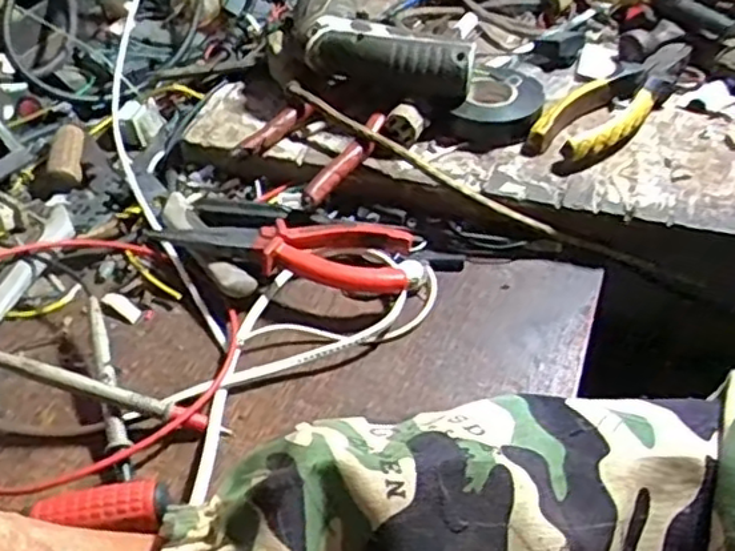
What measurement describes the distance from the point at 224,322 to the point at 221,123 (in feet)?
0.571

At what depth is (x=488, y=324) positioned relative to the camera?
45.1cm

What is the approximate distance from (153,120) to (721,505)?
0.449 m

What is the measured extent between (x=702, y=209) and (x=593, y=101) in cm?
12.6

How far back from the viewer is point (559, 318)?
0.454 meters

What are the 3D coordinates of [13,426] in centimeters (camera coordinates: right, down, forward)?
(-17.5, 7.5, 39.0)

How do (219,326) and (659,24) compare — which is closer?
(219,326)

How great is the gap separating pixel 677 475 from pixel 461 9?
19.12 inches

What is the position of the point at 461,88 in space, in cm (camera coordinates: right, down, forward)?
(6.2, -12.4, 52.2)

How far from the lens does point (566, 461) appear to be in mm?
301

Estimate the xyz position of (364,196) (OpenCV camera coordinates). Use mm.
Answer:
(-2, -52, 519)

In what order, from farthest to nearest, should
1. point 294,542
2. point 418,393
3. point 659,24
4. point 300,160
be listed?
1. point 659,24
2. point 300,160
3. point 418,393
4. point 294,542

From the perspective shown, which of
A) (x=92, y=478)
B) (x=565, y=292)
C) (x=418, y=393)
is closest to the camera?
(x=92, y=478)

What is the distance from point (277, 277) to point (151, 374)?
0.092 meters

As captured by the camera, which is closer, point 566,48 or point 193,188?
point 193,188

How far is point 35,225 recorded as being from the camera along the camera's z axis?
0.509 metres

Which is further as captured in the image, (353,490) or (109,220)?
(109,220)

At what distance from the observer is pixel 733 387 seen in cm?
34.2

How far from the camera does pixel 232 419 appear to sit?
1.316 ft

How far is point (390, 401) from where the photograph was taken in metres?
0.411

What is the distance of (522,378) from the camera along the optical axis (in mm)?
422

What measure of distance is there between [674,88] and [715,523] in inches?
13.50

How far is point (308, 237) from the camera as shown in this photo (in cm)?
46.5
